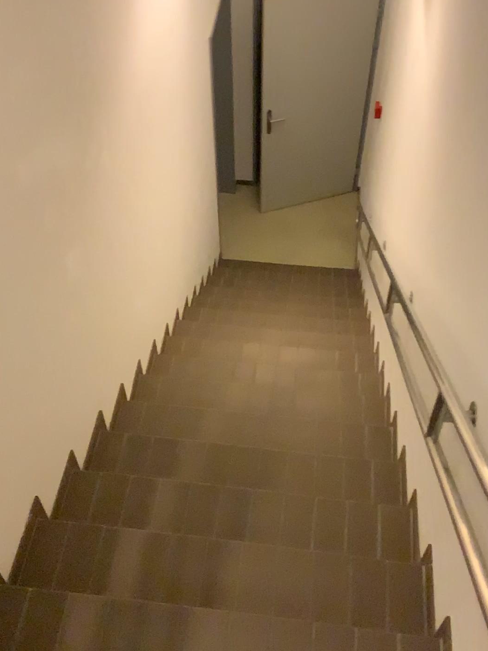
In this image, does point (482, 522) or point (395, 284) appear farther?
point (395, 284)

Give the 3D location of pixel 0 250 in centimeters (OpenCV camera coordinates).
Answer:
(-60, -18, 182)

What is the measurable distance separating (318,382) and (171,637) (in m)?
1.89

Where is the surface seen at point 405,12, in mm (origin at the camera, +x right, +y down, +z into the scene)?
(893, -1725, 4149)

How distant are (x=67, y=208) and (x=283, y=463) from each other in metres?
1.22

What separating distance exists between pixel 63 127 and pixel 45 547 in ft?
4.01

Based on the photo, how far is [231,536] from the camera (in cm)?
228

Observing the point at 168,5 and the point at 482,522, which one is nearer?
the point at 482,522

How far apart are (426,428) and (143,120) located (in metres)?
1.83

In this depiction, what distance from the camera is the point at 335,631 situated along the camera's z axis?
6.10ft

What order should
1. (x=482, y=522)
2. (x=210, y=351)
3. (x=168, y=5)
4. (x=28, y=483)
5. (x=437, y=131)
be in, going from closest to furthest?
1. (x=482, y=522)
2. (x=28, y=483)
3. (x=437, y=131)
4. (x=168, y=5)
5. (x=210, y=351)

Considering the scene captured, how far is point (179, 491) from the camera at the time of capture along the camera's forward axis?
2540 mm

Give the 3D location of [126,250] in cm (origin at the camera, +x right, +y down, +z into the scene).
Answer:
(-49, -31, 310)

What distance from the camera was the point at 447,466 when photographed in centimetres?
184

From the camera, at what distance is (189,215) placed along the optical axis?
467 centimetres

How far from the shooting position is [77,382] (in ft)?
8.31

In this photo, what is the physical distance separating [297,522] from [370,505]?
305 mm

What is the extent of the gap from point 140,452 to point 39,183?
114 cm

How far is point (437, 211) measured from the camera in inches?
101

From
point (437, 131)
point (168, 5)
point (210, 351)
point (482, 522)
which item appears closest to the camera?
point (482, 522)

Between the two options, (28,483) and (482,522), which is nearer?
(482,522)

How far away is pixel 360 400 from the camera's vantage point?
338 cm

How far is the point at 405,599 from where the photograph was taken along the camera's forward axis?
80.8 inches
